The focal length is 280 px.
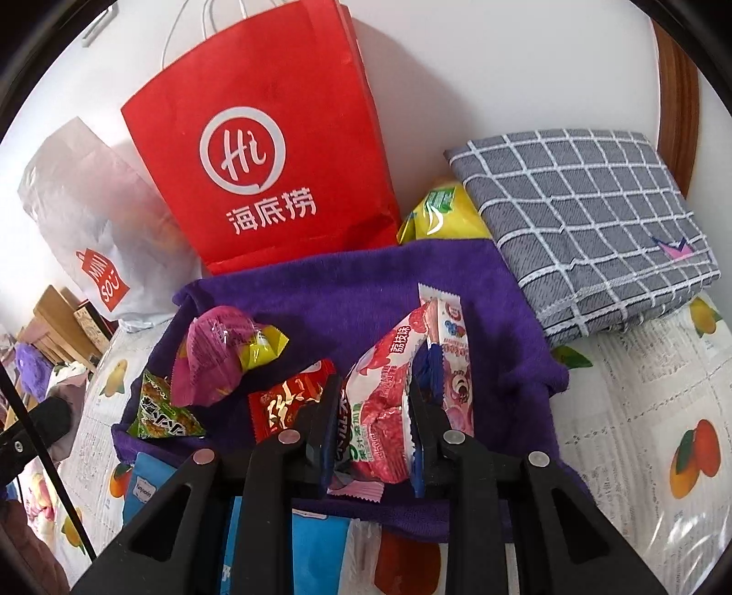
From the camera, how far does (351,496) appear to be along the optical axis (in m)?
0.115

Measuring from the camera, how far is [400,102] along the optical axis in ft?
0.811

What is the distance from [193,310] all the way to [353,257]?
0.641ft

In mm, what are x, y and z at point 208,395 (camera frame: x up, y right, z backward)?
(-59, -115, -169)

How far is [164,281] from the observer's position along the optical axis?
0.920 ft

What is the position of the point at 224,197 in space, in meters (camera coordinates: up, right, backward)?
(0.108, -0.139, -0.226)

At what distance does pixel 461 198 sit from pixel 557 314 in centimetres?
14.7

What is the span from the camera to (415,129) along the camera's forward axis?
0.886 ft

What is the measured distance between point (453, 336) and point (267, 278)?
0.646 feet

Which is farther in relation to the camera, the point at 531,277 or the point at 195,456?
the point at 531,277

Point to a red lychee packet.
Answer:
[384,403]

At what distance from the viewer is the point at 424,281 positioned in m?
0.240

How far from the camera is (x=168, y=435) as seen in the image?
16.8 centimetres

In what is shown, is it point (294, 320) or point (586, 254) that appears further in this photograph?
point (294, 320)

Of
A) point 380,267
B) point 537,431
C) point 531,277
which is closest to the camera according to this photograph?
point 537,431

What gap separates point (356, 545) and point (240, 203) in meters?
0.273

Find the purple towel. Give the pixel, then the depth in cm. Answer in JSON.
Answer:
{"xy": [348, 293], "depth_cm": 26.1}

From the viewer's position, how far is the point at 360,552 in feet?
0.301

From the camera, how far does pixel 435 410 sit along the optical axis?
0.300ft
